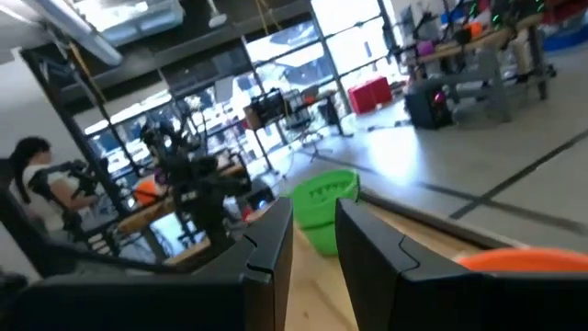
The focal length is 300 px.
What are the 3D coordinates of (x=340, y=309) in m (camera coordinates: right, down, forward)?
(0.074, 0.226, 0.464)

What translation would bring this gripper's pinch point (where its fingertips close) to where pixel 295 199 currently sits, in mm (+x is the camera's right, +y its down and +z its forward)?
(-5, 63, 564)

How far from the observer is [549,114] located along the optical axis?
8.400 ft

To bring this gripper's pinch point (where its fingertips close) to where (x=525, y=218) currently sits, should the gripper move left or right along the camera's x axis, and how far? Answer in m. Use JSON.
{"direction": "right", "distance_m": 1.255}

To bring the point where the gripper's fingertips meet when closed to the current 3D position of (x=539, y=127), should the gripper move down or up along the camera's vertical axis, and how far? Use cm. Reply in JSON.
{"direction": "up", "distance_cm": 31.7}

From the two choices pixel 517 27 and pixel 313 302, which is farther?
pixel 517 27

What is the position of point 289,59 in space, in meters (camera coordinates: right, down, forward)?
(-0.047, -1.661, 4.767)

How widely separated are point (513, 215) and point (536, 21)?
109.59 inches

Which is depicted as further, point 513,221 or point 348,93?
point 348,93

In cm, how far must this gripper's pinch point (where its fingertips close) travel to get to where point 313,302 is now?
44.8

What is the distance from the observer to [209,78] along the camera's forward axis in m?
4.596

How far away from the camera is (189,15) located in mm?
4470

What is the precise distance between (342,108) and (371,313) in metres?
5.006

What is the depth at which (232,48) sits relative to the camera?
15.150 ft

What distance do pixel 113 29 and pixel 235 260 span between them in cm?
491.7

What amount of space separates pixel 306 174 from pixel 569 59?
3.530 metres

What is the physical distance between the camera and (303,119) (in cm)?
477.2

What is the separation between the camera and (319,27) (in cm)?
476.9

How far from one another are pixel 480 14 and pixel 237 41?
3241mm

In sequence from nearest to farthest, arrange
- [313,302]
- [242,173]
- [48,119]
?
1. [313,302]
2. [242,173]
3. [48,119]

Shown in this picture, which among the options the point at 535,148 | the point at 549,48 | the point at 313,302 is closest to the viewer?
the point at 313,302

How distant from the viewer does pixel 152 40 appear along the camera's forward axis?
4427mm

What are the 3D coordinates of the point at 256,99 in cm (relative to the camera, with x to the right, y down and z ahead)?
(-54.1, -96.0, 450.6)

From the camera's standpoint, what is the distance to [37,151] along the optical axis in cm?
188.9

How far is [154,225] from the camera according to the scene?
70.77 inches

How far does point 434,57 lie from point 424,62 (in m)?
0.328

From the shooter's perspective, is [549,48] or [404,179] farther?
[549,48]
